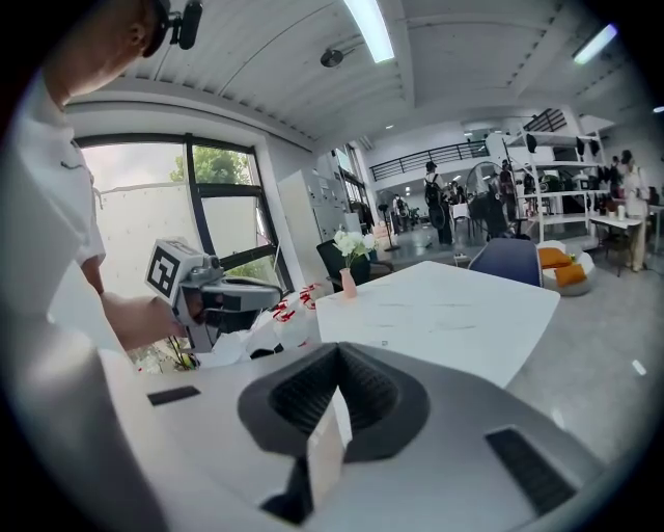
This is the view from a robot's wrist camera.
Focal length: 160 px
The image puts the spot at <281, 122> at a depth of 1.81 m.
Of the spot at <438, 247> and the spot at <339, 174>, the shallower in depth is the spot at <438, 247>.
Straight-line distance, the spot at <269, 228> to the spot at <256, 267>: 0.56 m.
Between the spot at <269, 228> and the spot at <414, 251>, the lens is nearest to the spot at <269, 228>.
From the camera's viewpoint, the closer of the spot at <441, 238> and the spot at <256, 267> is the spot at <256, 267>.
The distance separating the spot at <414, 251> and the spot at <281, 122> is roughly 3.30 m.
